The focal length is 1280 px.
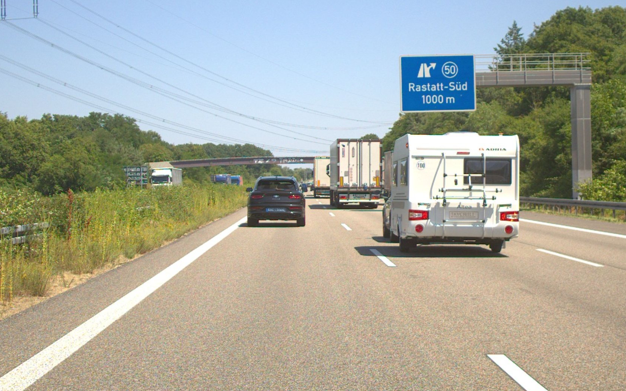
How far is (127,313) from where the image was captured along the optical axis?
14580mm

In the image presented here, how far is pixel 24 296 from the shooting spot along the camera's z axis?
15881mm

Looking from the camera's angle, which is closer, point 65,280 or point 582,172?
point 65,280

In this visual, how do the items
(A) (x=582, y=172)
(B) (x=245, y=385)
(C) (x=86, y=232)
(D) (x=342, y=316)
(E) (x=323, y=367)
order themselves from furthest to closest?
(A) (x=582, y=172)
(C) (x=86, y=232)
(D) (x=342, y=316)
(E) (x=323, y=367)
(B) (x=245, y=385)

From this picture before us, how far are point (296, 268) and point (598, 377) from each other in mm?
12539

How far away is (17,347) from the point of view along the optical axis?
11.6 m

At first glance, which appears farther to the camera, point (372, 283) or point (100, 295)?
point (372, 283)

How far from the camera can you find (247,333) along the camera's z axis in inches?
501

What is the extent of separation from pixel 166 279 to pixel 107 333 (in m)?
6.73

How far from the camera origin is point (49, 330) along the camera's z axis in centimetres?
1289

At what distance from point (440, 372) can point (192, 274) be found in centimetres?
1062

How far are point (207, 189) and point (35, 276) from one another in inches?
1481

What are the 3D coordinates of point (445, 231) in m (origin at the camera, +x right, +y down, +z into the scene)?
(2.53, 0.69, 24.49)

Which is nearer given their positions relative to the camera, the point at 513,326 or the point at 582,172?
the point at 513,326

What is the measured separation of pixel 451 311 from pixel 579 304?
2.00 metres

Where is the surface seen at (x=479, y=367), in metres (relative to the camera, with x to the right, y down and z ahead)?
(1.35, 1.39, 10.42)

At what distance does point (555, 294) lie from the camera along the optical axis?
17.4m

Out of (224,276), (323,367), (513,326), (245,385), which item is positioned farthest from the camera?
(224,276)

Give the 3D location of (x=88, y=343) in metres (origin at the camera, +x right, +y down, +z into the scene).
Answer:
(-2.09, 1.36, 11.88)

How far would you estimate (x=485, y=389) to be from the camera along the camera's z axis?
30.8 feet

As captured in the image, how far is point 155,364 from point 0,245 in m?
9.15

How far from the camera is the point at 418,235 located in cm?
2617

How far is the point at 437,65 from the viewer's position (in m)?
67.9
